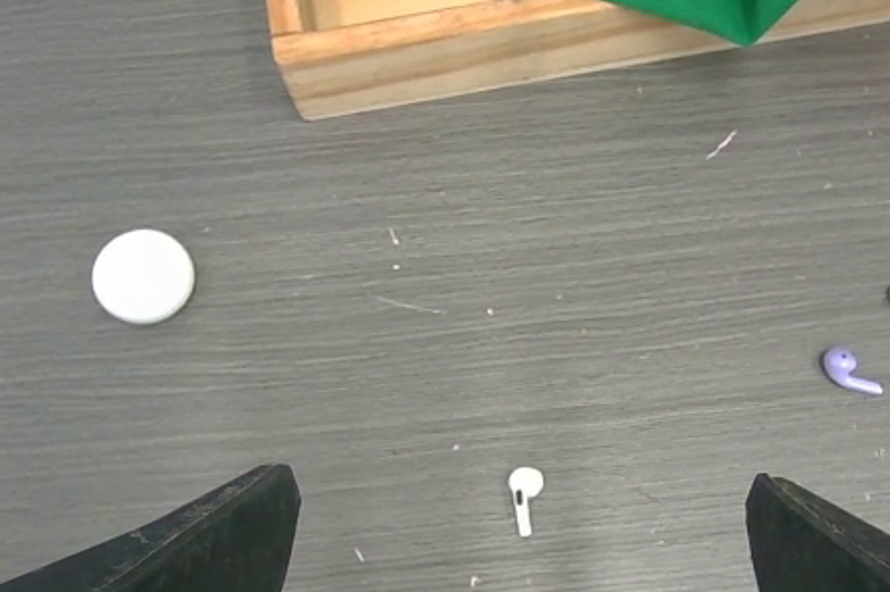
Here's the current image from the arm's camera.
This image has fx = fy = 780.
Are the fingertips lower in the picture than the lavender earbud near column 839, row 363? yes
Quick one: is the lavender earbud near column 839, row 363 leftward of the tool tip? no
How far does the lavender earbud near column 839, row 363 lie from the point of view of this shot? roughly 385 mm
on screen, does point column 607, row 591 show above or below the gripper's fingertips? below
